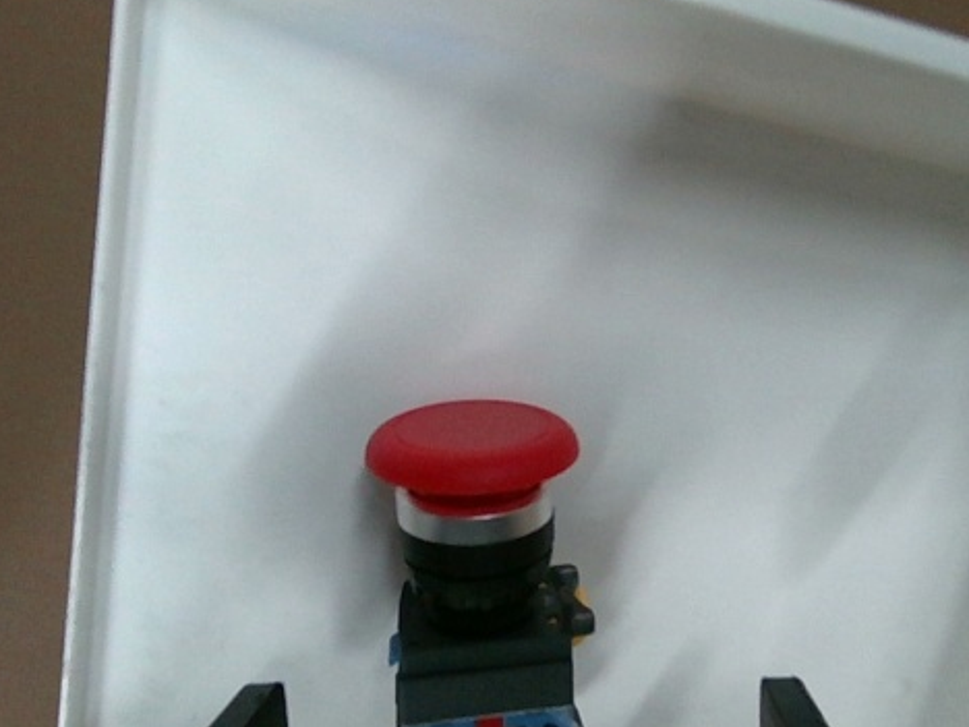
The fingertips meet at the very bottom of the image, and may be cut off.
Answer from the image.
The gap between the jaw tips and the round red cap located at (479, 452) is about 5.3 centimeters.
